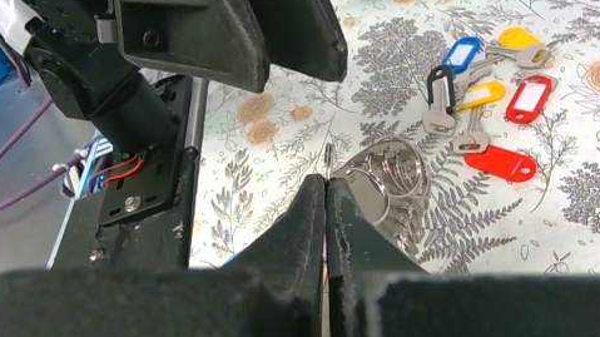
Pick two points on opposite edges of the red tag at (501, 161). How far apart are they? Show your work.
Physical span ~ 3.9 cm
Endpoints: (477, 154), (535, 173)
Span in pixels = sqrt((535 - 477)**2 + (173 - 154)**2) = 61 px
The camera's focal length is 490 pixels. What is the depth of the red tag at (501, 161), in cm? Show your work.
Distance from the camera = focal length * physical span / span in pixels = 490 * 3.9 / 61 = 31.3 cm
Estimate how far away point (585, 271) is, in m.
0.257
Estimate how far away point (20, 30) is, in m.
0.364
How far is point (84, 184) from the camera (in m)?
0.477
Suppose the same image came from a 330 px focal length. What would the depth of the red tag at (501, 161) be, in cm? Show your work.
Distance from the camera = focal length * physical span / span in pixels = 330 * 3.9 / 61 = 21.1 cm
